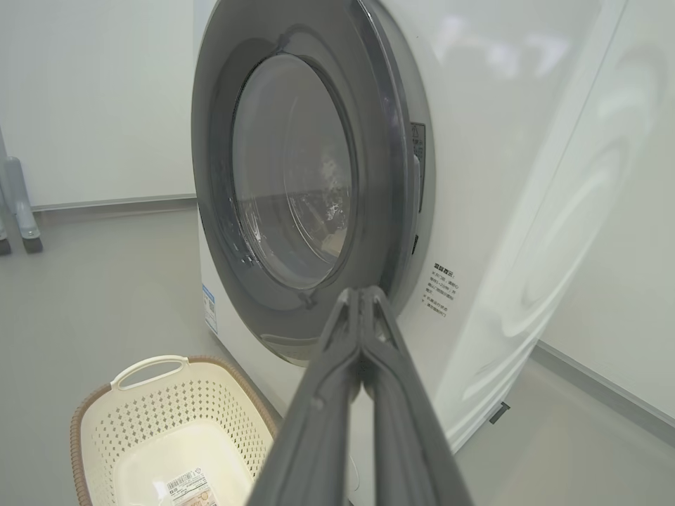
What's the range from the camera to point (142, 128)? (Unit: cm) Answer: Around 123.2 centimetres.
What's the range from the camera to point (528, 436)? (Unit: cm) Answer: Around 75.4 centimetres.
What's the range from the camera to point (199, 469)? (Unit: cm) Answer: Around 56.8 centimetres.
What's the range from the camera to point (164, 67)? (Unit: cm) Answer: Around 117.5 centimetres.
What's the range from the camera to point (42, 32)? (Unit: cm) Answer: Around 97.2 centimetres.
